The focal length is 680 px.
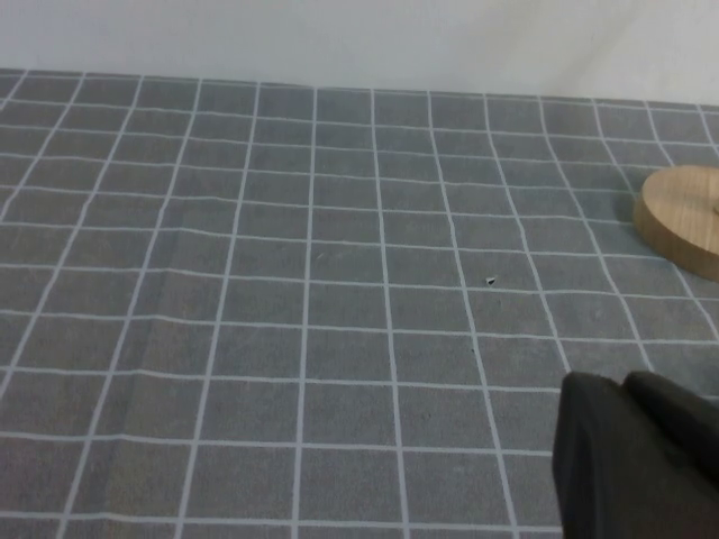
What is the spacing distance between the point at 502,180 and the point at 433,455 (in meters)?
0.28

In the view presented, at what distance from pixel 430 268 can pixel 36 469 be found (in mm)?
266

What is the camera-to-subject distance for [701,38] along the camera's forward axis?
62.4 centimetres

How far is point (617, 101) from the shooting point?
26.21 inches

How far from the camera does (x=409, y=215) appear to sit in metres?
0.52

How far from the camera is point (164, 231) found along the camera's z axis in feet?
1.60

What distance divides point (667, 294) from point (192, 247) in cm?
32.5

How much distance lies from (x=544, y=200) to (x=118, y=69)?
0.40 metres

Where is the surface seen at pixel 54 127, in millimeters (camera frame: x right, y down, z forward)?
(-259, -125, 580)

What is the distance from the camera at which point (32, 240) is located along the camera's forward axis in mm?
472

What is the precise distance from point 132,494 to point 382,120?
40.1 cm

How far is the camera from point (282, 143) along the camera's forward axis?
0.58 meters

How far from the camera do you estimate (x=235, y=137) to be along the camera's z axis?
1.924 feet

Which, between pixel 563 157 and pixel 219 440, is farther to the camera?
pixel 563 157

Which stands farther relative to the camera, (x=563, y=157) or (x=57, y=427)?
(x=563, y=157)

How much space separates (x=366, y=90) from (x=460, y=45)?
9.5 cm

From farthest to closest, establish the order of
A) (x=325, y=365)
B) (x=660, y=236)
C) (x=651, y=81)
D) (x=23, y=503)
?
(x=651, y=81), (x=660, y=236), (x=325, y=365), (x=23, y=503)

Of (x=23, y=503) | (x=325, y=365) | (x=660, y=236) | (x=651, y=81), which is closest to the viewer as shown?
(x=23, y=503)

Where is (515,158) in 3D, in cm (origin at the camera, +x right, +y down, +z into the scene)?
(13.0, -10.0, 58.3)

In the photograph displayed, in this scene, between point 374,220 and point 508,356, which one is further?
point 374,220

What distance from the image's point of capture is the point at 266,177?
546 mm

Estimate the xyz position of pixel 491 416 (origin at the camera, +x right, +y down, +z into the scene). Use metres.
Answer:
(0.072, 0.078, 0.381)

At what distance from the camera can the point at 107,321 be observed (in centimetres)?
41.9
